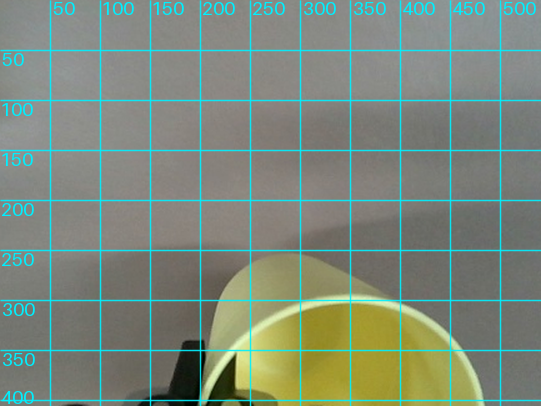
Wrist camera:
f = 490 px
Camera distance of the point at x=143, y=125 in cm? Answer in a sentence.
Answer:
The camera sees the point at x=143, y=125 at a depth of 23.0 cm.
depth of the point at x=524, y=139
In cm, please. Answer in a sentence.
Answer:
The estimated depth of the point at x=524, y=139 from the camera is 25.1 cm.
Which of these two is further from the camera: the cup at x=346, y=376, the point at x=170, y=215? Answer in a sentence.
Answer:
Between the cup at x=346, y=376 and the point at x=170, y=215, the one lying at greater depth is the point at x=170, y=215.
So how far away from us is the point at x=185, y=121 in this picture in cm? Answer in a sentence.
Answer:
The point at x=185, y=121 sits 23.2 cm from the camera.
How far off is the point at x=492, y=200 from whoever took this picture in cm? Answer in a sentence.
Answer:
The depth at the point at x=492, y=200 is 25.7 cm.
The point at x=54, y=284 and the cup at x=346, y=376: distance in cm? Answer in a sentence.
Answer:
The 3D distance between the point at x=54, y=284 and the cup at x=346, y=376 comes to 15.1 cm.
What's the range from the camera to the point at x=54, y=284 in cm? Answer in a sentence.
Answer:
The z-distance from the camera to the point at x=54, y=284 is 24.1 cm.
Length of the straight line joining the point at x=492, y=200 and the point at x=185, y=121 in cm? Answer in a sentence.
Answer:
The distance separating the point at x=492, y=200 and the point at x=185, y=121 is roughly 16.2 cm.
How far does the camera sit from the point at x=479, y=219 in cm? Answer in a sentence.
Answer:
The point at x=479, y=219 lies at roughly 25.8 cm from the camera.
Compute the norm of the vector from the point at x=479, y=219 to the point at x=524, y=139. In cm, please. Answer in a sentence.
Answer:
In the real scene, the point at x=479, y=219 and the point at x=524, y=139 are separated by 4.5 cm, point to point.
